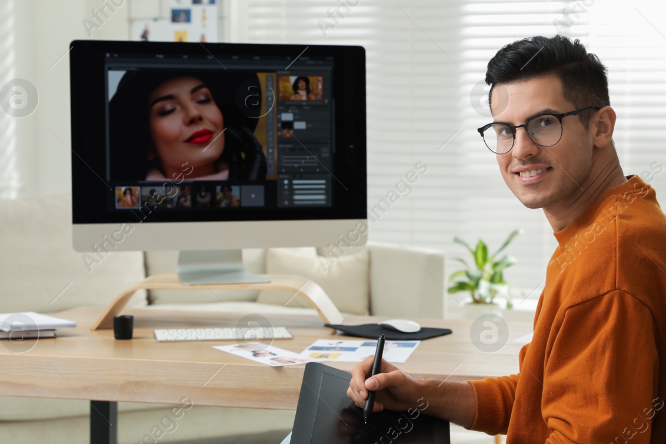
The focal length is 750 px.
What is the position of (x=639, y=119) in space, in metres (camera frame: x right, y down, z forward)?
(1.46, -0.49, 3.49)

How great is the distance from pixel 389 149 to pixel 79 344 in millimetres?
2376

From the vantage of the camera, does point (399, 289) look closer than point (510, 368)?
No

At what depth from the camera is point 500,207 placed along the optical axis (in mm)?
3668

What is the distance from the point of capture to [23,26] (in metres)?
3.83

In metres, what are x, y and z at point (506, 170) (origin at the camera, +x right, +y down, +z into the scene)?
(0.28, -0.08, 1.18)

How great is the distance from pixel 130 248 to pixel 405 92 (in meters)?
2.24

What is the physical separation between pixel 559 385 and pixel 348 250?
2266 mm

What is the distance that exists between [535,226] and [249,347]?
232 cm

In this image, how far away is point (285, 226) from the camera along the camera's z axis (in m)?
1.89

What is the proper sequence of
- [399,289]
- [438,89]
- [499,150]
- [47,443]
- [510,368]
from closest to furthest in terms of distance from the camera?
[499,150] < [510,368] < [47,443] < [399,289] < [438,89]

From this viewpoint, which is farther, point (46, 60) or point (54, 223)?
point (46, 60)

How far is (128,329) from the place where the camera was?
5.56 ft

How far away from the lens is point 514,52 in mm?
1130

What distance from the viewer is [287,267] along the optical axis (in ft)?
10.7

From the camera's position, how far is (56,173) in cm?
395

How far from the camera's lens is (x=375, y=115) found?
3.80m

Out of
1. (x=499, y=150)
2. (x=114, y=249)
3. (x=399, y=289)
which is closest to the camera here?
(x=499, y=150)

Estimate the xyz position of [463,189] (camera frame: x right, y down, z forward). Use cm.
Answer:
(65, -16, 371)

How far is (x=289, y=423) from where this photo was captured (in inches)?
114

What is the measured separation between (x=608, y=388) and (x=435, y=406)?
45 centimetres

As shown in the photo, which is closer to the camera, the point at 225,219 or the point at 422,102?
the point at 225,219

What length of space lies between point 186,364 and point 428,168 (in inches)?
96.4
